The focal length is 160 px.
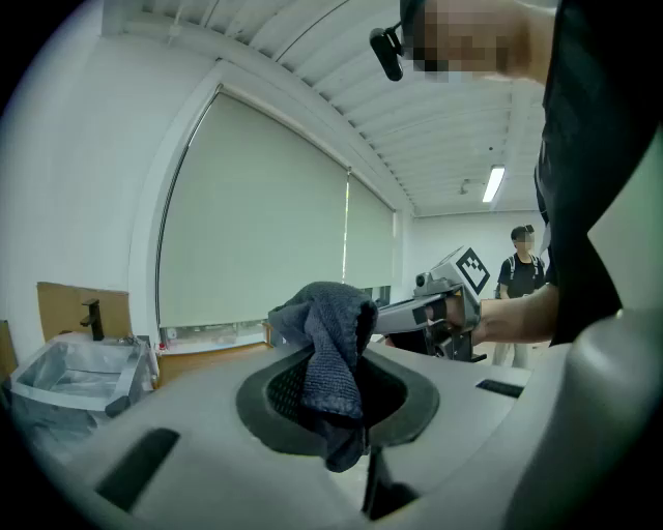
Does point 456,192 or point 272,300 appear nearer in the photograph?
point 272,300

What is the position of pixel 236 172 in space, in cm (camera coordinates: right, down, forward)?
(-74.4, -70.4, 102.0)

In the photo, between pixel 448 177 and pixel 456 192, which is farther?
pixel 456 192

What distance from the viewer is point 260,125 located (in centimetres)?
112.8

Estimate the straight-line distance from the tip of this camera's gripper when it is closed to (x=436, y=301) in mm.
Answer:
144

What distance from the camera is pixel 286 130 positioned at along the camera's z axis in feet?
4.408

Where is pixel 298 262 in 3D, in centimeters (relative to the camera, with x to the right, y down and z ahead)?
(-31.1, 0.5, 146.2)

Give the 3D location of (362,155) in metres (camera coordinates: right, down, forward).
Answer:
(0.444, -1.554, 2.010)

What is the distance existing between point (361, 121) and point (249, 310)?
8.040 ft

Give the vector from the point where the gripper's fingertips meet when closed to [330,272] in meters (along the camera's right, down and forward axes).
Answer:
(-0.016, 0.072, 1.674)

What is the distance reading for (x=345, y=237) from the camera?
2014mm

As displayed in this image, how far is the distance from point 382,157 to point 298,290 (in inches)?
96.42

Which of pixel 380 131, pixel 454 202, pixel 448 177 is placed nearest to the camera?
pixel 380 131

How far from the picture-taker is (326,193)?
1786 mm

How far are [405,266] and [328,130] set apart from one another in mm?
3068

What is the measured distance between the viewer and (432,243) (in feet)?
11.769

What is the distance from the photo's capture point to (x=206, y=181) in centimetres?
85.9

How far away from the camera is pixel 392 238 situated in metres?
3.284

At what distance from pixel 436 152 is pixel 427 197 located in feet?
5.073

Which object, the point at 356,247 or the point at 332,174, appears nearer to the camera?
the point at 332,174

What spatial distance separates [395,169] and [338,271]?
219.0cm

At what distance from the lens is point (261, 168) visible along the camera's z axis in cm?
117.6

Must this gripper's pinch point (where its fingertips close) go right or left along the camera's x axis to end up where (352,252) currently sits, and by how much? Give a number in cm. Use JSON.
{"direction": "right", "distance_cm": 28.1}

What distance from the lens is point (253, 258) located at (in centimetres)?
113.4

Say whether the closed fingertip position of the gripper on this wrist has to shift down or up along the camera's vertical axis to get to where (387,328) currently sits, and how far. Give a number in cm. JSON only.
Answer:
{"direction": "down", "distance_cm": 3.2}

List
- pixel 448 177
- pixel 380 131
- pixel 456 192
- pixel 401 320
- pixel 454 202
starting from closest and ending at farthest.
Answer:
1. pixel 401 320
2. pixel 380 131
3. pixel 448 177
4. pixel 456 192
5. pixel 454 202

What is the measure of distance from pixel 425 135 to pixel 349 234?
1.767 meters
